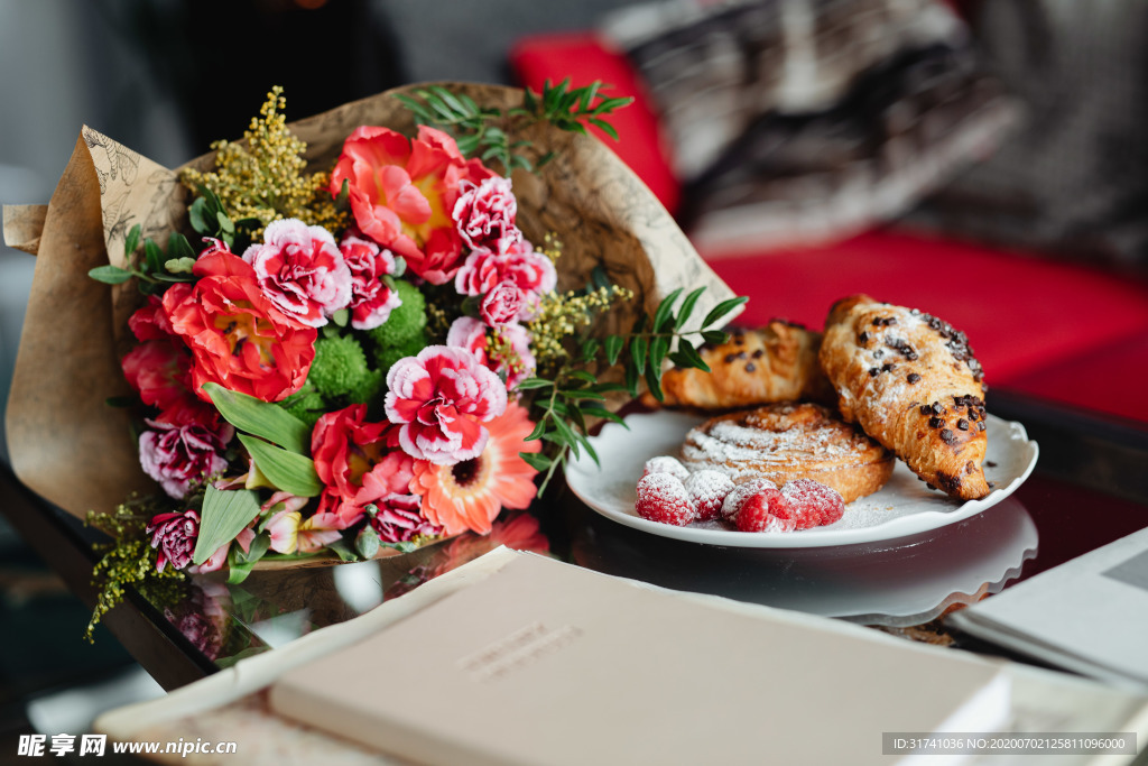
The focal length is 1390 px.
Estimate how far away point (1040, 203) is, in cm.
155.7
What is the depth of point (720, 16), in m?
1.58
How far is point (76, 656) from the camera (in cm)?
118.1
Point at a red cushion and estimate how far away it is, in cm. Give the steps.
Location: (625, 83)
Opposite edges: (542, 35), (679, 193)
Span in pixels = √((679 - 542)² + (193 - 35)²) = 209 px
Physical span ≈ 22.6 cm
Distance = focal length × physical span / span in pixels = 1390 × 22.6 / 209 = 150.3 cm
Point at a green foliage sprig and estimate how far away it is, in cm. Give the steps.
Location: (498, 125)
Opposite edges: (418, 122), (631, 101)
Span in pixels = √((631 - 418)² + (122 - 101)²) = 214 px
Physical span ≈ 12.5 cm
Distance = focal length × physical span / span in pixels = 1390 × 12.5 / 214 = 81.2 cm
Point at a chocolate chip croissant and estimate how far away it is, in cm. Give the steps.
Location: (909, 389)
Opposite edges: (841, 300), (988, 492)
Span in pixels = √((988 - 841)² + (492 - 300)²) = 242 px
Physical span ≈ 13.0 cm
Distance = focal length × physical span / span in pixels = 1390 × 13.0 / 242 = 74.7 cm
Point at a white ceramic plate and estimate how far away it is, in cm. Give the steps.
Location: (855, 524)
Opposite edges: (566, 479), (1010, 492)
Span in pixels = √((1010 - 566)² + (492 - 479)²) = 444 px
Physical span ≈ 24.2 cm
Distance = focal length × physical span / span in pixels = 1390 × 24.2 / 444 = 75.8 cm
